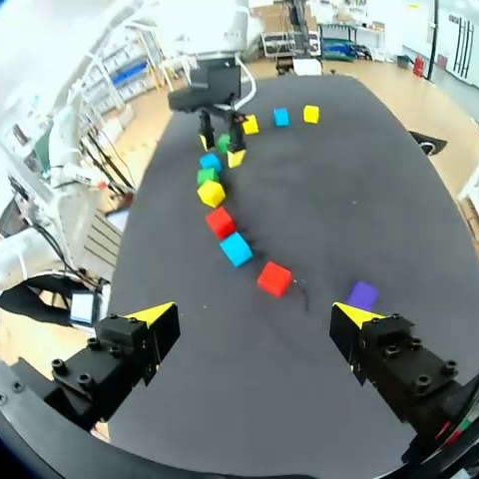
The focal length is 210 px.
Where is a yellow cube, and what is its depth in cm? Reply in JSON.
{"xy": [212, 192], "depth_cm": 33.6}
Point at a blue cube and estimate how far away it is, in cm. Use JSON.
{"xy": [234, 246], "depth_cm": 28.1}
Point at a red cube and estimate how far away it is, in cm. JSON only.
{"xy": [276, 278], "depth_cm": 25.0}
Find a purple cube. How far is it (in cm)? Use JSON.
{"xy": [362, 298], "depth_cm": 21.9}
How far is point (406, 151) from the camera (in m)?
0.37
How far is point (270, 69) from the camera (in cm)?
262.9
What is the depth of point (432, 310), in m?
0.21
